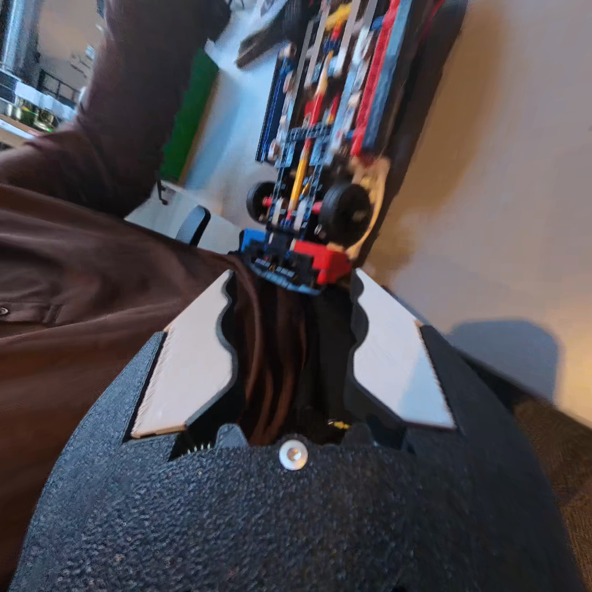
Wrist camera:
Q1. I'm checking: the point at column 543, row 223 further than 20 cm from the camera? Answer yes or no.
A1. no

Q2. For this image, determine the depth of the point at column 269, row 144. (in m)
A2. ~0.232 m

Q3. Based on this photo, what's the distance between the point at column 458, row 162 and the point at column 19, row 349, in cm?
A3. ~38.0 cm

